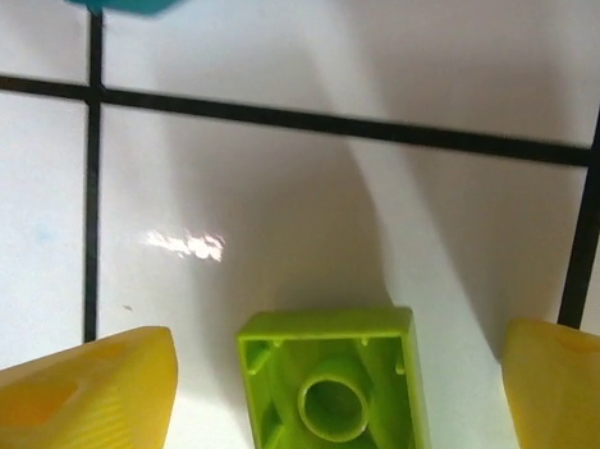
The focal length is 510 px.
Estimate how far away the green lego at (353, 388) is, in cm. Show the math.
Actual span ≈ 3.1 cm
Opposite edges: (246, 392), (420, 387)
Apparent span = √((420 − 246)² + (392 − 387)²) = 174 px
Distance = focal length × actual span / apparent span = 510 × 3.1 / 174 = 9.1 cm
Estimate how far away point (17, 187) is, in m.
0.115
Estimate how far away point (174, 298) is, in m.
0.109
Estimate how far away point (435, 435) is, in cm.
9.8
